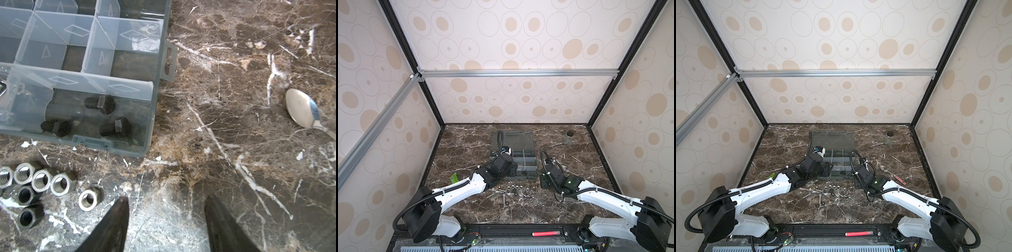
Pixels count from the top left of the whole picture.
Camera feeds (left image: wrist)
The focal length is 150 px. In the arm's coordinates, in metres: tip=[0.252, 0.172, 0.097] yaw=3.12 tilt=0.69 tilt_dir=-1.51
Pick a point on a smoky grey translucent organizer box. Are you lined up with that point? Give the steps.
Smoky grey translucent organizer box: pixel (59, 140)
Spot straight below the gripper: (170, 180)
Error right in the image ≈ -0.105 m
Error up in the image ≈ 0.042 m
Image right, in the arm's axes = (cos(yaw), sin(yaw)) = (cos(3.12), sin(3.12)) = (-1.000, 0.022)
Image up, in the arm's axes = (-sin(yaw), cos(yaw)) = (-0.022, -1.000)
Move = error right · image right + error up · image up = -0.105 · (-1.000, 0.022) + 0.042 · (-0.022, -1.000) = (0.104, -0.044) m
New position = tip + move = (0.252, 0.172) + (0.104, -0.044) = (0.356, 0.128) m
Distance to move = √(0.104² + (-0.044)²) = 0.113 m
Lined up (within 0.02 m)? 0.113 ≥ 0.02, so no
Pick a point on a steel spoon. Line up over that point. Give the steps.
Steel spoon: pixel (303, 109)
Spot straight below the gripper: (170, 180)
Error right in the image ≈ 0.165 m
Error up in the image ≈ 0.079 m
Image right, in the arm's axes = (cos(yaw), sin(yaw)) = (cos(3.12), sin(3.12)) = (-1.000, 0.022)
Image up, in the arm's axes = (-sin(yaw), cos(yaw)) = (-0.022, -1.000)
Move = error right · image right + error up · image up = 0.165 · (-1.000, 0.022) + 0.079 · (-0.022, -1.000) = (-0.167, -0.075) m
New position = tip + move = (0.252, 0.172) + (-0.167, -0.075) = (0.085, 0.097) m
Distance to move = √((-0.167)² + (-0.075)²) = 0.183 m
Lined up already (within 0.02 m)? 0.183 ≥ 0.02, so no
